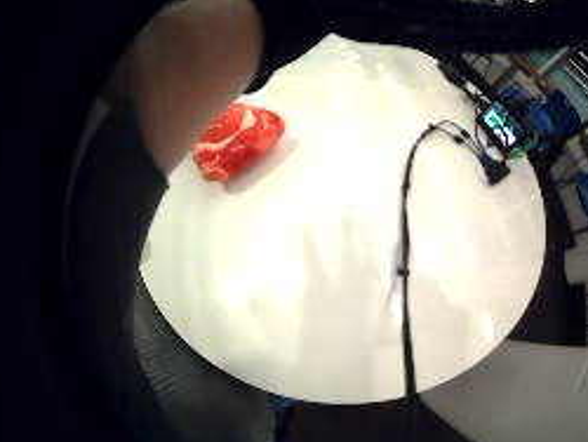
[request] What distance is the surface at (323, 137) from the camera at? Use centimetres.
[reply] 27.8 centimetres.
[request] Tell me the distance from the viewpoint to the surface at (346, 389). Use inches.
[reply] 6.5 inches.
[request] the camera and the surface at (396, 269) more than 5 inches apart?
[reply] Yep.
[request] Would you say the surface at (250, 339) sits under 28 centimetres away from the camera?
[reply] Yep.
